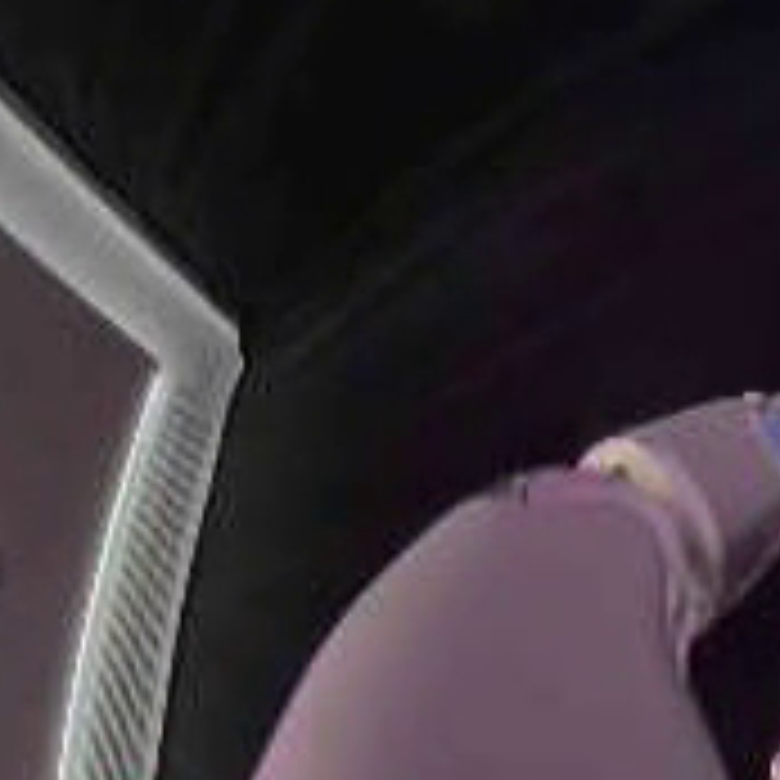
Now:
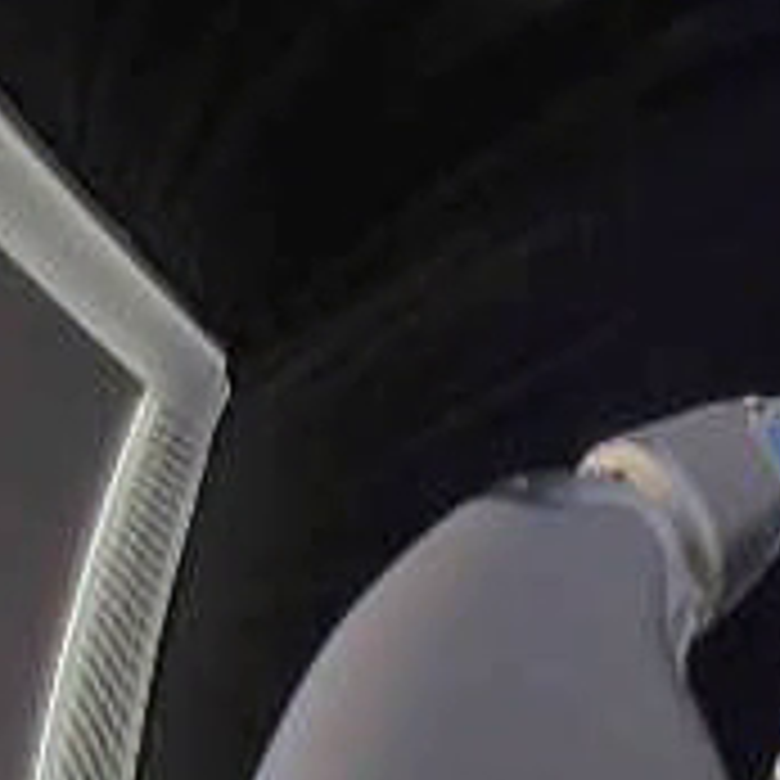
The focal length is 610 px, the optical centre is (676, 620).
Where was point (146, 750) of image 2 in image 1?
[169, 727]
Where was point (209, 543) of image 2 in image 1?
[227, 517]
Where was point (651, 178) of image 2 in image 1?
[662, 133]
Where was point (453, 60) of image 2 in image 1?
[457, 24]
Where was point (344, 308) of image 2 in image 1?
[356, 277]
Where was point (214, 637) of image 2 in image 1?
[235, 611]
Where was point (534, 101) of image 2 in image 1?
[541, 61]
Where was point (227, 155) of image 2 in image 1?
[232, 131]
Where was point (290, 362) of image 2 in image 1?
[302, 334]
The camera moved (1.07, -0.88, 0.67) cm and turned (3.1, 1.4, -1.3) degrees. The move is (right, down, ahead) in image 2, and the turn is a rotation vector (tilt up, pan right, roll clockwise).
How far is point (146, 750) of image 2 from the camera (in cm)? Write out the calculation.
In image 1: (169, 727)
Lens distortion: too large to triangulate
Estimated depth ≈ 115.8 cm
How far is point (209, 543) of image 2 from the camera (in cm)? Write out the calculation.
In image 1: (227, 517)
Lens distortion: too large to triangulate
Estimated depth ≈ 126.6 cm
